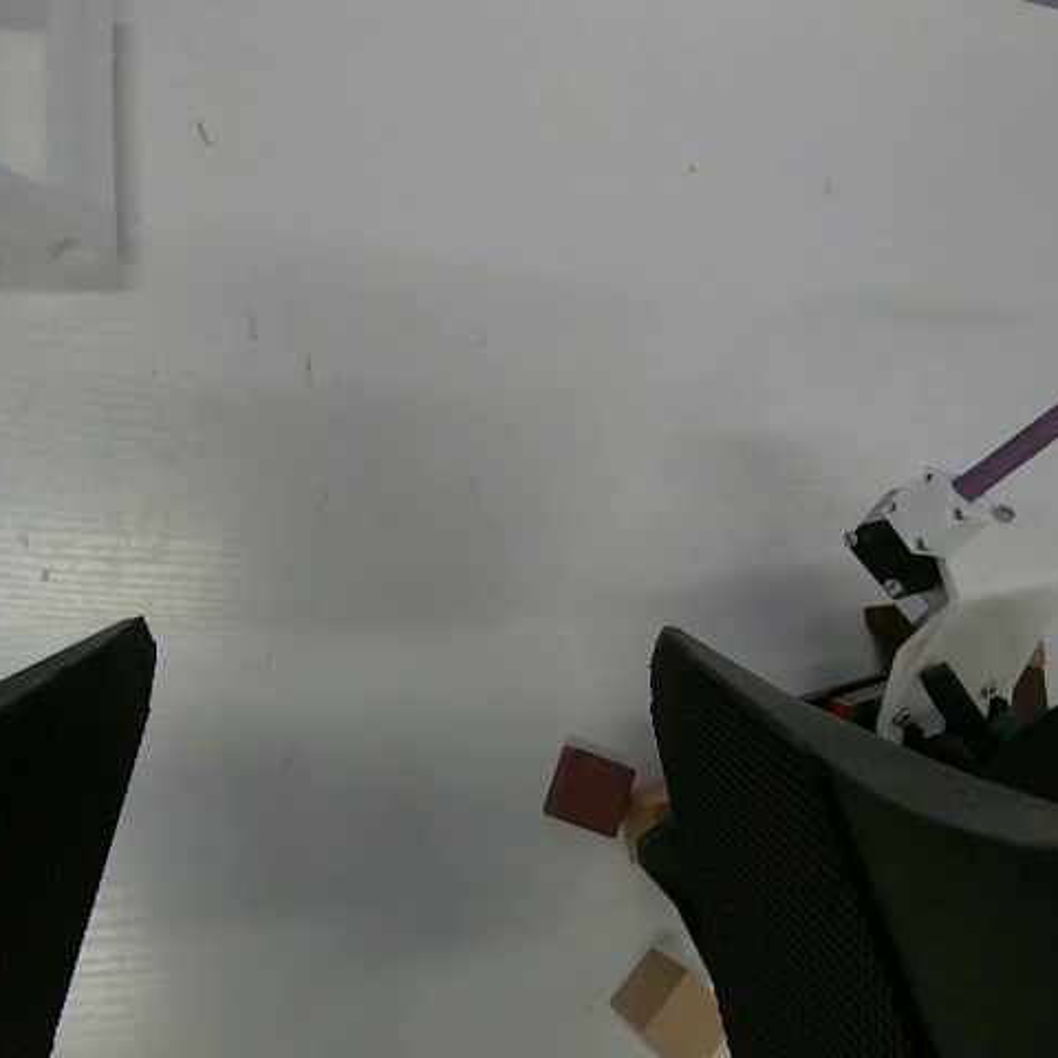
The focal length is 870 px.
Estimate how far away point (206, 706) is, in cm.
33.2
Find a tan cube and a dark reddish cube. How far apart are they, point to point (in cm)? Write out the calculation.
Tan cube: pixel (662, 1001), depth: about 33.5 cm
Dark reddish cube: pixel (589, 794), depth: about 35.4 cm
Offset across the image: about 8.0 cm
Depth offset = 35.4 - 33.5 = 1.9 cm
Distance = sqrt(offset across the image^2 + depth offset^2) = sqrt(8.0^2 + 1.9^2) = 8.2 cm
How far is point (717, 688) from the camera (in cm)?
11.2
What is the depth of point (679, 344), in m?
0.412
